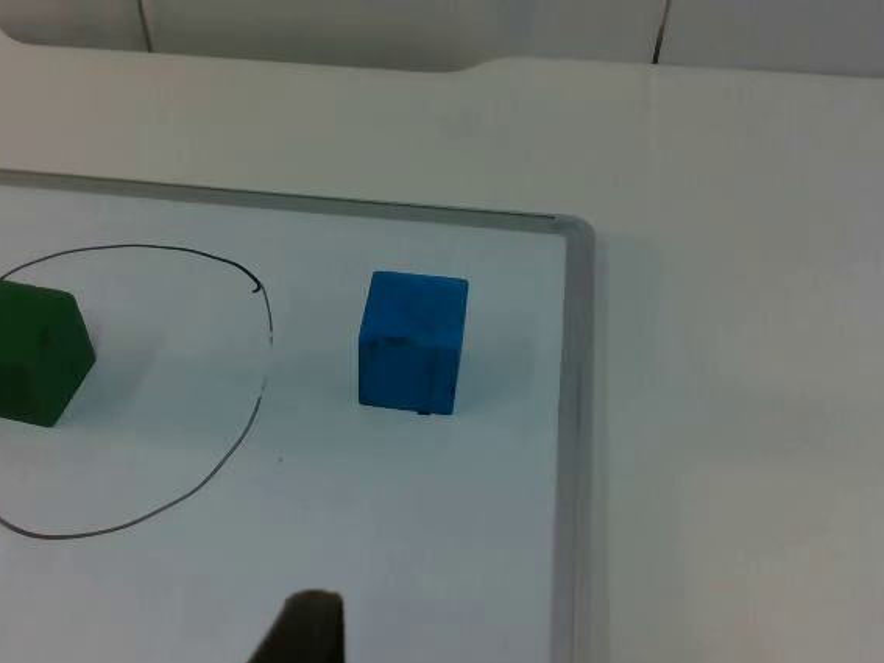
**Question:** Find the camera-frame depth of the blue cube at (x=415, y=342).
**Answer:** The blue cube at (x=415, y=342) sits about 45.2 cm away.

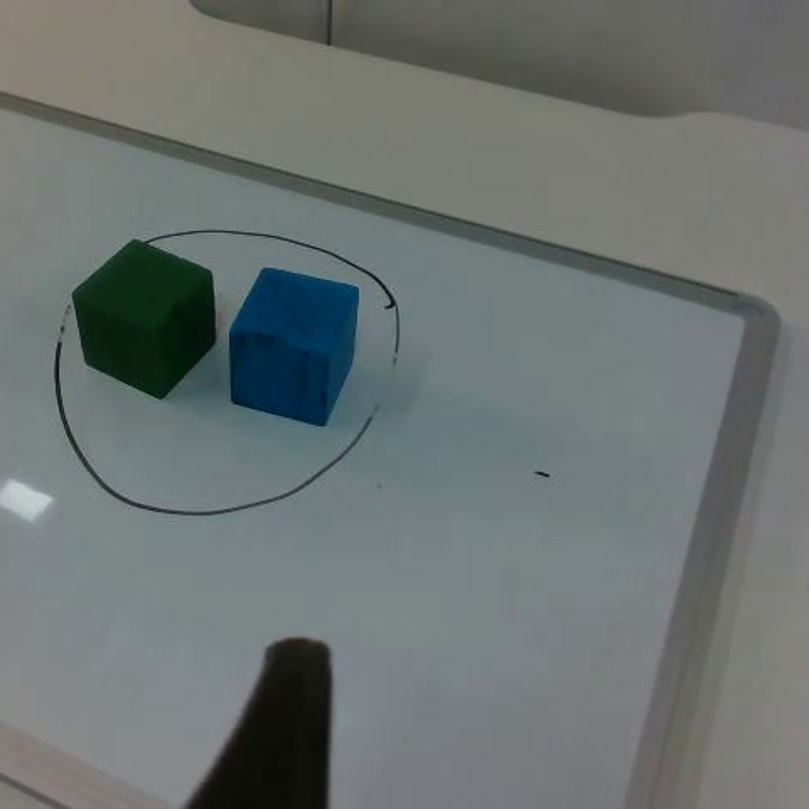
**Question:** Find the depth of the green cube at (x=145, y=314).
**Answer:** The green cube at (x=145, y=314) sits about 48.2 cm away.

